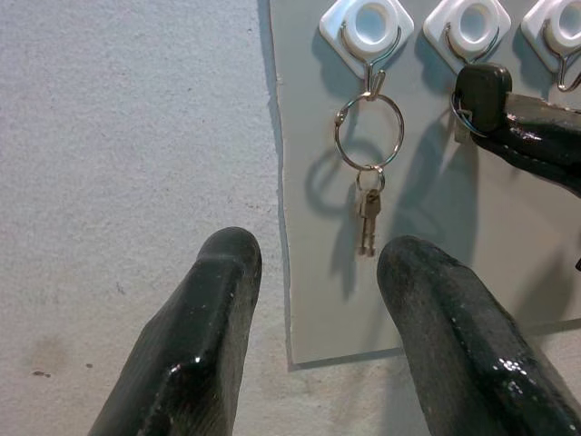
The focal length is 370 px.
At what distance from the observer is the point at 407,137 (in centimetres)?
21.1

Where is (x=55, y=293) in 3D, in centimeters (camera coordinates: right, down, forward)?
(-13.3, 4.3, 20.4)

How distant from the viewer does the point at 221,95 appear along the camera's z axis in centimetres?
19.4

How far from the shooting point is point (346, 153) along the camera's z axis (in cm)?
20.8

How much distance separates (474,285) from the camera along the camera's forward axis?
0.072 m

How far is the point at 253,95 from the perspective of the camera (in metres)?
0.196

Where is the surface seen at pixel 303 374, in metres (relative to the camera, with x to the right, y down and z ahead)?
(0.006, 0.103, 0.240)

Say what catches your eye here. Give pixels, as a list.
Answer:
- large ring (369, 132)

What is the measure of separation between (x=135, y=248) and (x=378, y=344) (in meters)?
0.162

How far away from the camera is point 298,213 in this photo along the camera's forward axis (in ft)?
0.699

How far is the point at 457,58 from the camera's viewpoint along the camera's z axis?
0.203 metres

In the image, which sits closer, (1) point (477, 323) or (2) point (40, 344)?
(1) point (477, 323)

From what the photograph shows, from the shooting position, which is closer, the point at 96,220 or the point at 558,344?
the point at 96,220

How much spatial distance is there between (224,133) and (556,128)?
154mm

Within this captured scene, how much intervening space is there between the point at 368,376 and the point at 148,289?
0.502 ft

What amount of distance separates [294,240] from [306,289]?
0.105 feet

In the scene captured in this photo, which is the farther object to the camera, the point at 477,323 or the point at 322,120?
the point at 322,120

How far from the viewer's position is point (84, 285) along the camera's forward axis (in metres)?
0.206
